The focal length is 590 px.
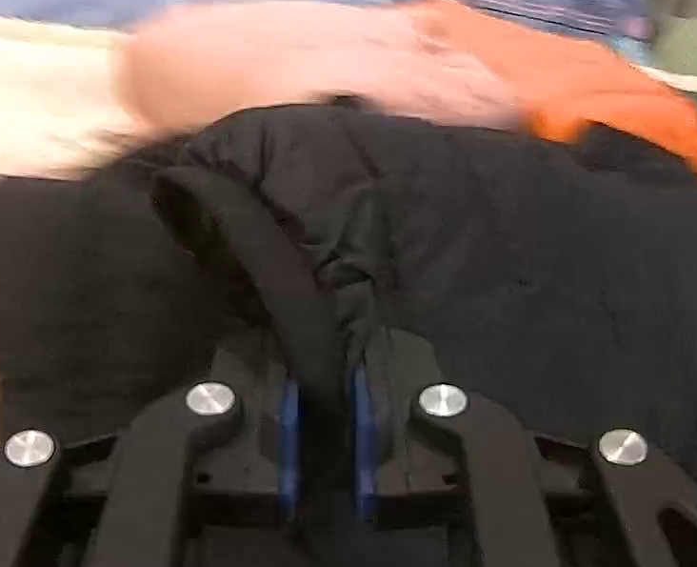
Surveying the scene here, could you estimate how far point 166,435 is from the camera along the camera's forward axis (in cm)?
7.9

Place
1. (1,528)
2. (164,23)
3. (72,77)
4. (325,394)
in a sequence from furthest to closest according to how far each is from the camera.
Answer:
(72,77), (164,23), (325,394), (1,528)

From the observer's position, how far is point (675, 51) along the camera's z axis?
1.10 m

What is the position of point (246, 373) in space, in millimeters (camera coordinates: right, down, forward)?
(-17, 16, 100)

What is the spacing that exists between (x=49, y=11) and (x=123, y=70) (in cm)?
38.5

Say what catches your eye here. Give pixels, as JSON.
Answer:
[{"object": "large black quilted jacket", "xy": [559, 295]}]

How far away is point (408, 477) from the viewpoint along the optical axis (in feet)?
0.26

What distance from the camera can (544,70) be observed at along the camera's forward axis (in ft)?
1.33

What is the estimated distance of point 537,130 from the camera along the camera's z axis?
0.38m

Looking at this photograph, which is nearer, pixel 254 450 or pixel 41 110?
pixel 254 450

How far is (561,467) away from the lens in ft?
0.27

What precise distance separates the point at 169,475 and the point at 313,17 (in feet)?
1.10

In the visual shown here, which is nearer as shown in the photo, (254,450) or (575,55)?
(254,450)

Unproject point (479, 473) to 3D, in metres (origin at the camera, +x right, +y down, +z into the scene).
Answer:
(0.017, 0.025, 0.073)

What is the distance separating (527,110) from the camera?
37.0cm

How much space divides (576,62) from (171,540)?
1.531 ft

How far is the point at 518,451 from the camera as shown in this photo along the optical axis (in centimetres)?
7.7

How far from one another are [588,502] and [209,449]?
0.180ft
